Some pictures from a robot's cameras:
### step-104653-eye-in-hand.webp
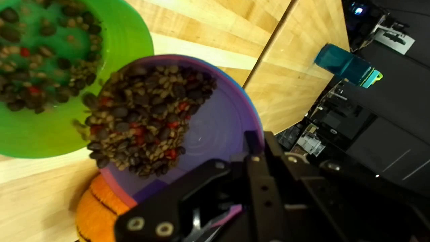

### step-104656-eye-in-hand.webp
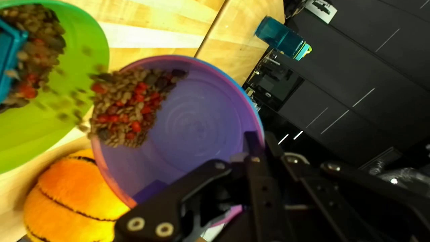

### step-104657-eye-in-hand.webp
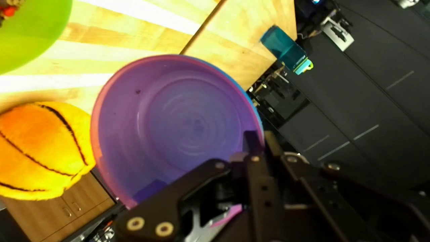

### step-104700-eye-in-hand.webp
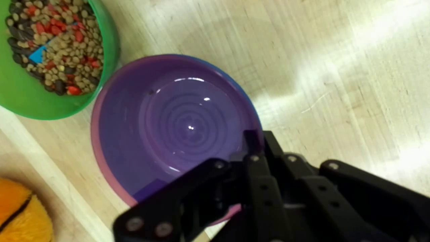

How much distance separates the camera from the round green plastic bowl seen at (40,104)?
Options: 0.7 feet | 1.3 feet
0.7 feet
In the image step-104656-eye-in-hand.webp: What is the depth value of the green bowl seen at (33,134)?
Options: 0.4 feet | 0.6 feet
0.6 feet
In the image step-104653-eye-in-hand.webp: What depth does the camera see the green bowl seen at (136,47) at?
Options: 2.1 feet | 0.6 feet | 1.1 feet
0.6 feet
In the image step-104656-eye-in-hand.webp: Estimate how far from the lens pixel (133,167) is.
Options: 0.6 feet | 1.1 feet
0.6 feet
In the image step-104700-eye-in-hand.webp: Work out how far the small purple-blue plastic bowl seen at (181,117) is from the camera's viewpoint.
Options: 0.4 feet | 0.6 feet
0.6 feet
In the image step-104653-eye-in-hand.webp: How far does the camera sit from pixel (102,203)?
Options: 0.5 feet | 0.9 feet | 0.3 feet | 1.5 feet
0.9 feet
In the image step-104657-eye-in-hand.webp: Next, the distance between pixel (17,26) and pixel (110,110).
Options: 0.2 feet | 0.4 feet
0.4 feet
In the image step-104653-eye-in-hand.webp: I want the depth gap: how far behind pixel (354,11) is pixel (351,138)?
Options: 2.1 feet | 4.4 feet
4.4 feet
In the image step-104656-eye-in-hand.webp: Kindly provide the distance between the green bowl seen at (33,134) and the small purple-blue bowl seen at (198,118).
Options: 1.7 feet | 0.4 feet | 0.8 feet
0.4 feet
